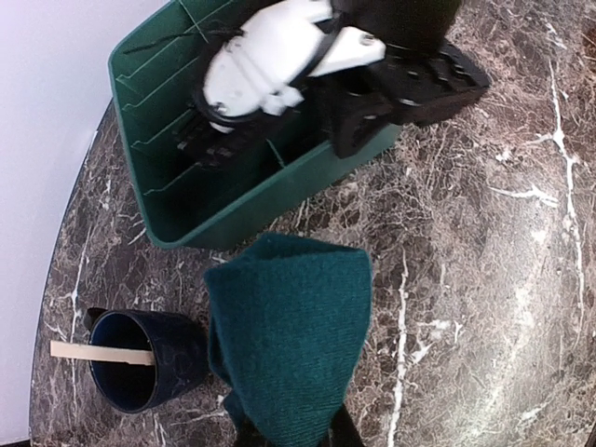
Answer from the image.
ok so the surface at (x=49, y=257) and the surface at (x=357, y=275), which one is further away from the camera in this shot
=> The surface at (x=49, y=257).
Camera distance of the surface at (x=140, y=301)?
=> 12.9in.
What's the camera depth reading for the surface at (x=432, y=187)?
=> 10.1in.
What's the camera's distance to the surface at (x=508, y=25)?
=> 10.2in.
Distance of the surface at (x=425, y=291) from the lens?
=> 9.5in.
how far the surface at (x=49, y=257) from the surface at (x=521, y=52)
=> 27.9in.
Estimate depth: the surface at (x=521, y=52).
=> 9.8in.
